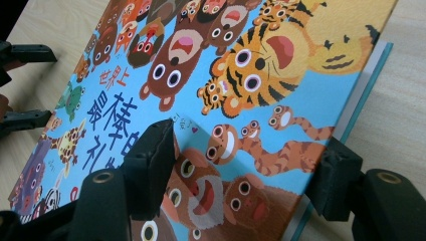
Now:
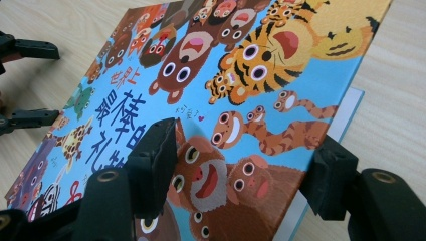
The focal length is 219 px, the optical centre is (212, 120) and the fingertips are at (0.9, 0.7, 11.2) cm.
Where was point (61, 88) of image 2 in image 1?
[58, 90]
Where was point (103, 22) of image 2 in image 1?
[92, 18]
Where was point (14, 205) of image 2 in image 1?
[17, 207]
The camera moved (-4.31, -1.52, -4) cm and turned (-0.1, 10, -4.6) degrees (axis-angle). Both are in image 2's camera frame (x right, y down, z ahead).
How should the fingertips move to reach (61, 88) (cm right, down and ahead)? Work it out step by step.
Same point in image 1: (58, 90)
Lens distortion: small
With the camera's turn undone = (58, 90) rotated by (0.1, -10, 4.6) degrees = (-4, 69)
Shift in x = -4 - 61 = -65 px
Pixels from centre = -4 - 212 = -216 px
Depth = (focal length · move right - pixels from centre · move ahead) / shift = (219 · (-4.31) - (-216) · (-4)) / (-65) = (-943.89 - 864) / (-65) = -1807.89 / (-65) = 27.8 cm
Right of the camera = (x - centre x) · depth / focal length = (61 - 212) · 27.8 / 219 = -19.2 cm
Down from the camera = (y - centre y) · depth / focal length = (88 - 120) · 27.8 / 219 = -4.1 cm
From the fingertips = (right, down, depth) - fingertips = (-19.2, -4.1, 27.8) - (0.9, 0.7, 11.2) = (-20.1, -4.8, 16.6) cm
Between the fingers? no
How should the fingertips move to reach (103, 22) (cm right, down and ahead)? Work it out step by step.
Same point in image 1: (92, 18)
Lens distortion: small
With the camera's turn undone = (92, 18) rotated by (0.1, -10, 4.6) degrees = (47, -7)
Shift in x = 47 - 103 = -56 px
Pixels from centre = 47 - 212 = -165 px
Depth = (focal length · move right - pixels from centre · move ahead) / shift = (219 · (-4.31) - (-165) · (-4)) / (-56) = (-943.89 - 660) / (-56) = -1603.89 / (-56) = 28.6 cm
Right of the camera = (x - centre x) · depth / focal length = (103 - 212) · 28.6 / 219 = -14.2 cm
Down from the camera = (y - centre y) · depth / focal length = (22 - 120) · 28.6 / 219 = -12.8 cm
From the fingertips = (right, down, depth) - fingertips = (-14.2, -12.8, 28.6) - (0.9, 0.7, 11.2) = (-15.1, -13.5, 17.4) cm
Between the fingers? no
